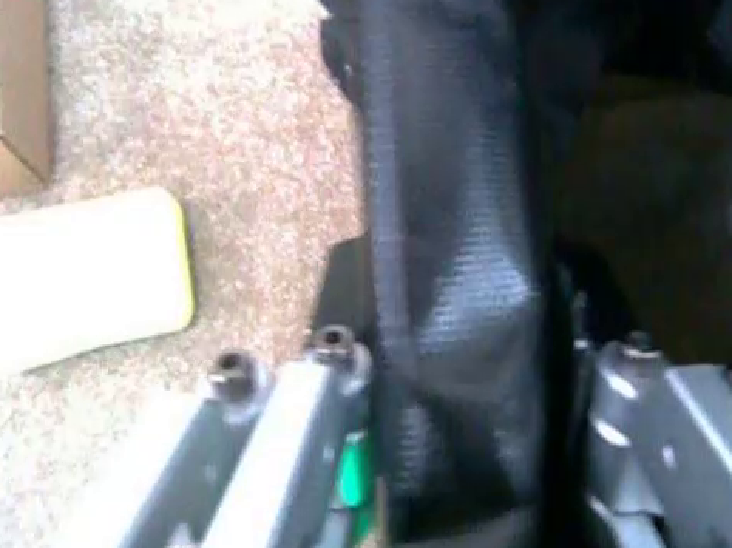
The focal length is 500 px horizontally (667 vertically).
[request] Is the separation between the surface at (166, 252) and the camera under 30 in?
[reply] yes
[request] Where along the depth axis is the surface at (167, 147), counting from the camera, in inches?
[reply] 14.0
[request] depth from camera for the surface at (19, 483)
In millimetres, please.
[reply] 308
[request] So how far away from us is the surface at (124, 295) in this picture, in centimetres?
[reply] 31.2
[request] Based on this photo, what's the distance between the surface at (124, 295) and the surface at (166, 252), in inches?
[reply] 1.2
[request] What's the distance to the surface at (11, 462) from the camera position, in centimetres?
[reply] 31.0
